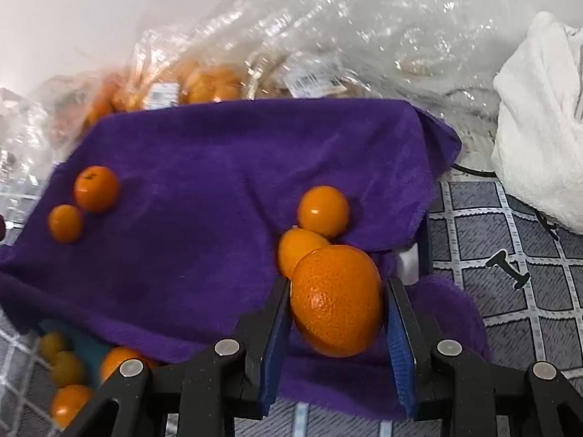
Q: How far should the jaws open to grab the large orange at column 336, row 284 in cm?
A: about 3.0 centimetres
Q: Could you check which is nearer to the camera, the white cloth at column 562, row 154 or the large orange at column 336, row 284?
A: the large orange
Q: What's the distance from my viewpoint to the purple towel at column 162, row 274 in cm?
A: about 18.8 centimetres
